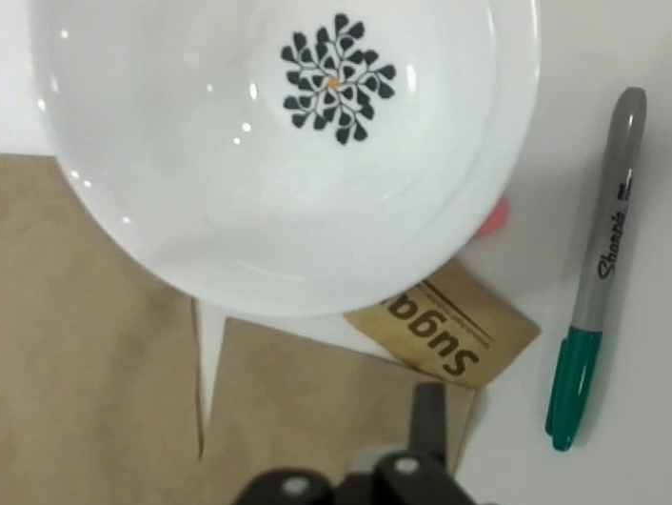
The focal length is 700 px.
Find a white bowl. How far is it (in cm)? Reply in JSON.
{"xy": [273, 181], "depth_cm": 25.8}
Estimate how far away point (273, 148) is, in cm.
25.8
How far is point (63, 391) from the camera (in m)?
0.30
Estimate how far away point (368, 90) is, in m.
0.25
